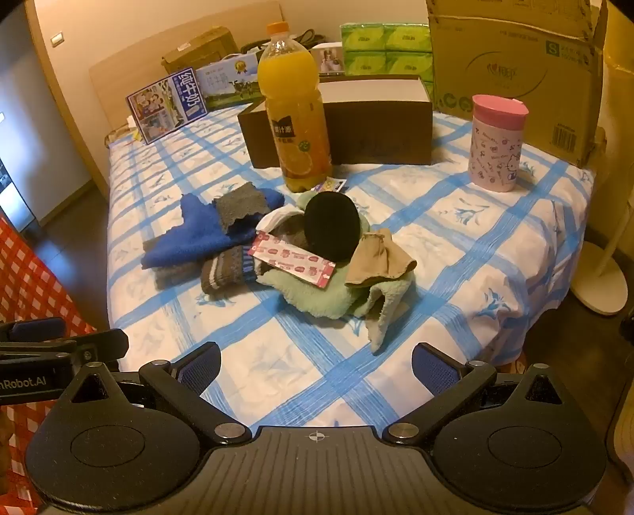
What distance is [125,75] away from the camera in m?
1.17

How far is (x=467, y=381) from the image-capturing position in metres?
0.07

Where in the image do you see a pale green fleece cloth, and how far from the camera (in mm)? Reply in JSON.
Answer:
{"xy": [329, 293], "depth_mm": 296}

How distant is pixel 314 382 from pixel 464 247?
9.22 inches

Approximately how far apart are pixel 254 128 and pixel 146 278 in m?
0.32

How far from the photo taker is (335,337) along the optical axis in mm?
280

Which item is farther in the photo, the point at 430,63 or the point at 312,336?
the point at 430,63

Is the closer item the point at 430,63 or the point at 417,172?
the point at 417,172

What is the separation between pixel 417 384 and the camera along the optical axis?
23.2cm

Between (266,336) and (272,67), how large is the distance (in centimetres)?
34.6

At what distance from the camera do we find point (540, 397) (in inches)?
2.55

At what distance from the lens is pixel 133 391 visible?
7.5 centimetres

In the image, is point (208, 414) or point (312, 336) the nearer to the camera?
point (208, 414)

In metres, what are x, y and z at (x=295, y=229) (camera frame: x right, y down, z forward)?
(-0.023, -0.050, 0.335)

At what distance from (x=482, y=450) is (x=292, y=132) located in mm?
426

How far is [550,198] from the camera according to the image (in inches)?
14.02

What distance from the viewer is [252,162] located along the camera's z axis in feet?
1.78

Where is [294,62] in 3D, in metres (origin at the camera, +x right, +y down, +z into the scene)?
(-0.029, -0.285, 0.325)
